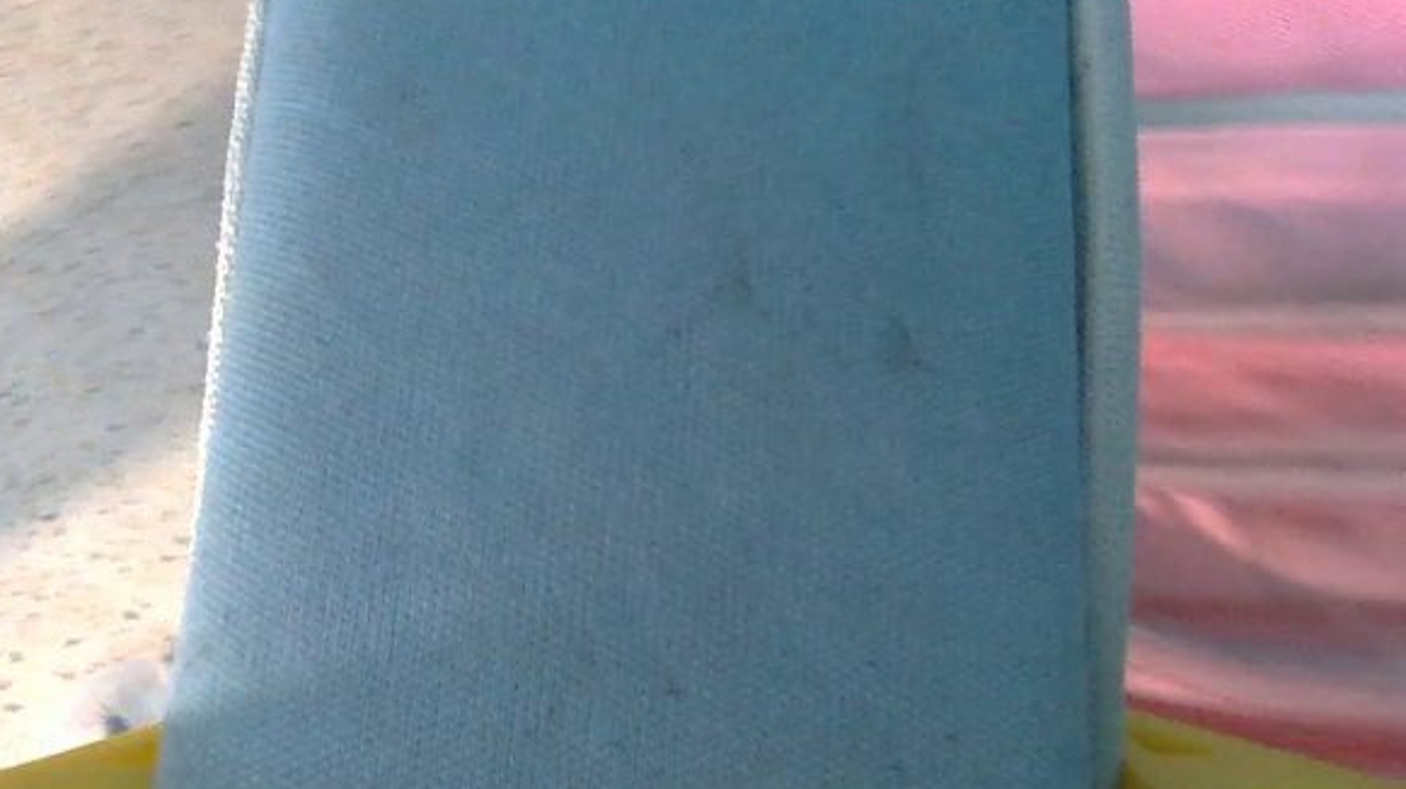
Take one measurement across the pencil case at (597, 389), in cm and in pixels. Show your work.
Real size ≈ 7.3 cm
Endpoints: (209, 389), (1136, 389)
Apparent size = 1136 − 209 = 927 px
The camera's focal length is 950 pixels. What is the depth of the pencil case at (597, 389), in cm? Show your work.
Depth = focal length × real size / apparent size = 950 × 7.3 / 927 = 7.5 cm
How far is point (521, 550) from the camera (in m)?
0.069
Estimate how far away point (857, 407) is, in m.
0.072
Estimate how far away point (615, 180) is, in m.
0.075
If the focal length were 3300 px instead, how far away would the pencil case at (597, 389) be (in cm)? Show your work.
Depth = focal length × real size / apparent size = 3300 × 7.3 / 927 = 26.0 cm
